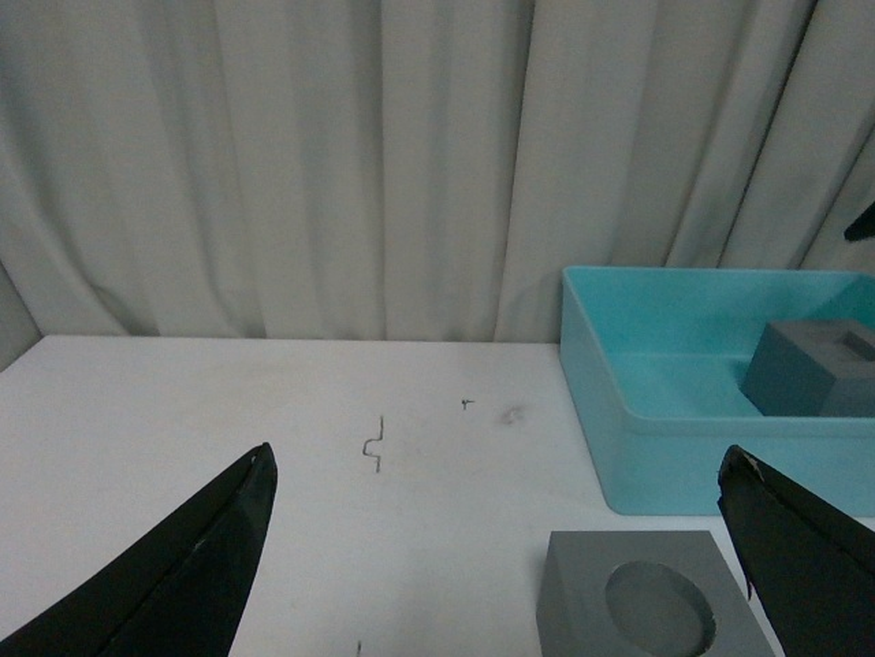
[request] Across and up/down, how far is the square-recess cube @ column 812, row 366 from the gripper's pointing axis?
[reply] 11.6 inches right / 6.7 inches down
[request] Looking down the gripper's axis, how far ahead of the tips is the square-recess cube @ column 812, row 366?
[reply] 11.4 inches
